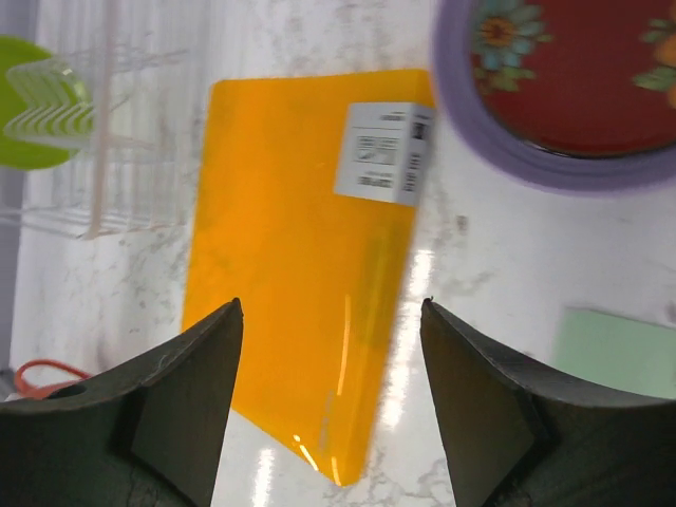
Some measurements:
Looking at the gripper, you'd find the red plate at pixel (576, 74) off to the right in this shot.
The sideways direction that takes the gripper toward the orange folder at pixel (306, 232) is left.
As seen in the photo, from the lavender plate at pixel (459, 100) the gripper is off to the left.
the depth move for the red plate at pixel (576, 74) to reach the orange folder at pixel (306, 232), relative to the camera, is farther
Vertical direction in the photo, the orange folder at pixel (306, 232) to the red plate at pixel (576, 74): up.
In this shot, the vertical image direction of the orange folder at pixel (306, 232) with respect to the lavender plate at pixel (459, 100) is down.
